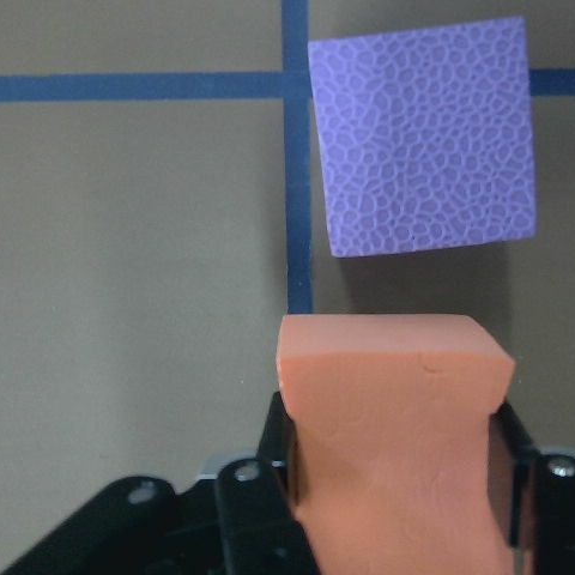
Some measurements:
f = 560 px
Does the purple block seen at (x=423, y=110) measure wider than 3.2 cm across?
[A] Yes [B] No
[A] Yes

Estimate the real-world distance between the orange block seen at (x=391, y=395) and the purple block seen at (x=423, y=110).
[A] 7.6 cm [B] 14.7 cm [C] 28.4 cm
[A] 7.6 cm

